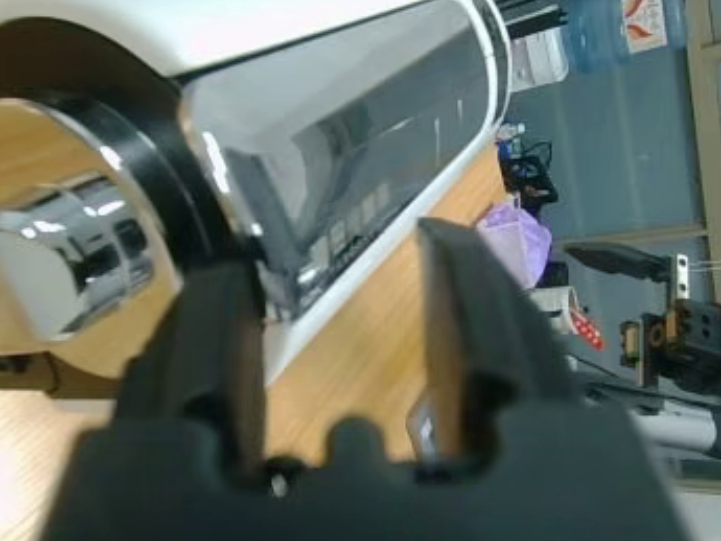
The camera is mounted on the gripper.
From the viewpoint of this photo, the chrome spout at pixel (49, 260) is 11 centimeters away.
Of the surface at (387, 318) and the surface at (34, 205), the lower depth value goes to the surface at (34, 205).
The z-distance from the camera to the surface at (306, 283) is 13 centimeters.
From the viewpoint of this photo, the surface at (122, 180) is 11 centimeters away.
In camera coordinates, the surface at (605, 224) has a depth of 295 centimeters.
